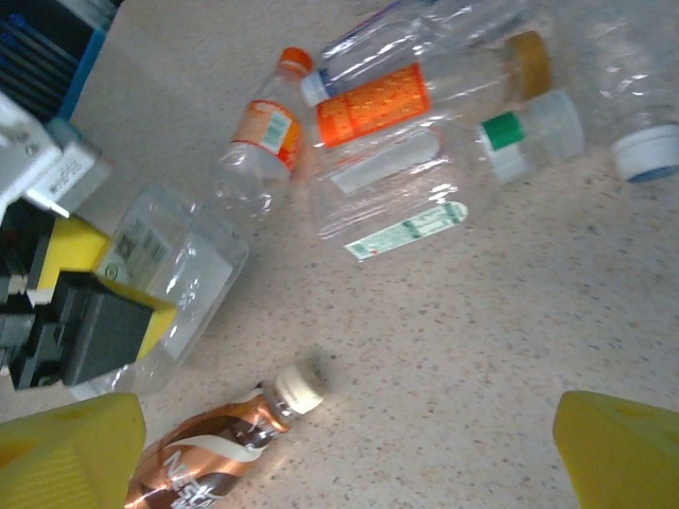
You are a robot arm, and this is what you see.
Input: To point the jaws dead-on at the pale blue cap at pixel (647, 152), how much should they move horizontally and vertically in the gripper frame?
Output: 15.7 centimetres right, then 2.8 centimetres up
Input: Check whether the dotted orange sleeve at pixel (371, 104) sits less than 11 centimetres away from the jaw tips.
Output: no
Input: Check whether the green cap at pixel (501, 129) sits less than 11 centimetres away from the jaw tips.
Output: no
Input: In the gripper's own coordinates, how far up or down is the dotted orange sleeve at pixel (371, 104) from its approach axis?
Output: 4.3 centimetres up
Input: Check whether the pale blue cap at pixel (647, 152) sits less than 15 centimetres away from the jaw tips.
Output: no
